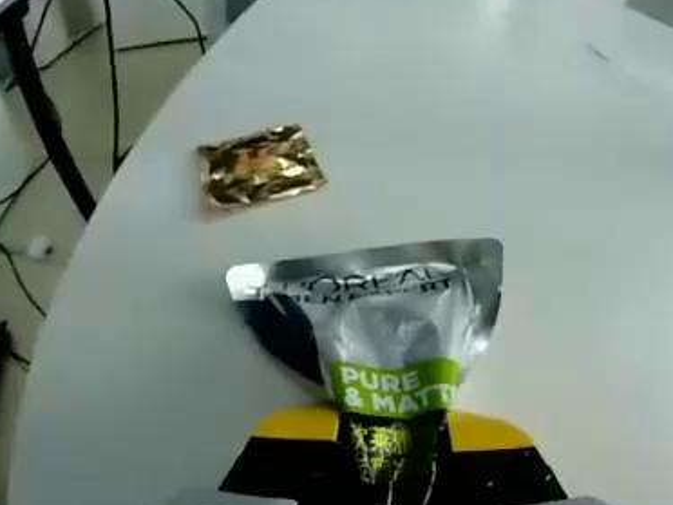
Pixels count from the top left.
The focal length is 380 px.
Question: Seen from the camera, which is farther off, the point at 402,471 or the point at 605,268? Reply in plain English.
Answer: The more distant is the point at 605,268.

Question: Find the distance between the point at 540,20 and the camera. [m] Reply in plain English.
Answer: It's roughly 0.408 m from the lens.

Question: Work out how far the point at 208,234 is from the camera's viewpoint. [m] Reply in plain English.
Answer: Close to 0.174 m.

